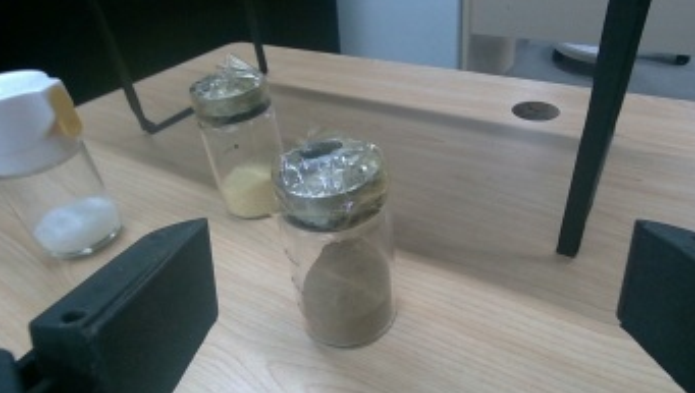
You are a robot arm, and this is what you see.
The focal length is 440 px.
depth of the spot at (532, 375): 28.7 centimeters
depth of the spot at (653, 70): 197.7 centimeters
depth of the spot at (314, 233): 27.0 centimeters
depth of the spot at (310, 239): 27.3 centimeters
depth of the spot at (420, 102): 68.0 centimeters
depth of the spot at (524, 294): 34.6 centimeters
